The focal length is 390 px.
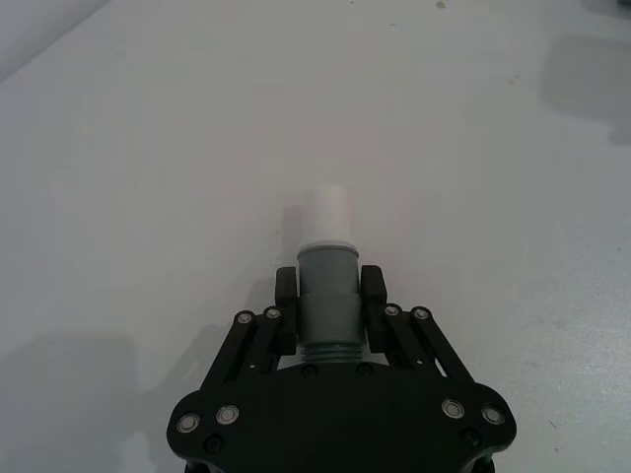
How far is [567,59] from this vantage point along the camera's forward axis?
20.9 centimetres

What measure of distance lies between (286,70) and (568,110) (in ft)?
0.490

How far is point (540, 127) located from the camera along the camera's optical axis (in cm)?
19.3

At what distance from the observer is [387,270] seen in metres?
0.168

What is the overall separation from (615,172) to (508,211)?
0.194ft

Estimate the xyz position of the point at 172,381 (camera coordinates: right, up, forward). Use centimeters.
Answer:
(-6.2, -6.3, 16.8)

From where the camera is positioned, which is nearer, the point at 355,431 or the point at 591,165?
the point at 355,431

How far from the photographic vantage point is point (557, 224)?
175 millimetres

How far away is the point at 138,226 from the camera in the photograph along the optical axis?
191mm

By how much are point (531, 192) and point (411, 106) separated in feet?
0.235

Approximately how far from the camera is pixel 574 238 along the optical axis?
0.173 metres

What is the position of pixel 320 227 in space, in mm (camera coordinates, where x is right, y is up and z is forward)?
(3, 5, 161)

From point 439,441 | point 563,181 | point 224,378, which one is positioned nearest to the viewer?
point 439,441

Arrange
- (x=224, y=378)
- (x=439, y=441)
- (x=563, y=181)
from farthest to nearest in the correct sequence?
(x=563, y=181), (x=224, y=378), (x=439, y=441)

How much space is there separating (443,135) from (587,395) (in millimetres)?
127

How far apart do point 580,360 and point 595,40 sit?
17.7 centimetres

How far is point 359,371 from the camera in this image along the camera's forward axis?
118 millimetres

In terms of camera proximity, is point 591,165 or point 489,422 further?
point 591,165

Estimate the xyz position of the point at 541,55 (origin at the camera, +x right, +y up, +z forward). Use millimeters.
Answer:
(124, 100, 209)

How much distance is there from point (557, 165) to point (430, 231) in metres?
0.074

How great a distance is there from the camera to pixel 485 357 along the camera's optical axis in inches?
6.10

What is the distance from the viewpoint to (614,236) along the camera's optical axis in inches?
6.82
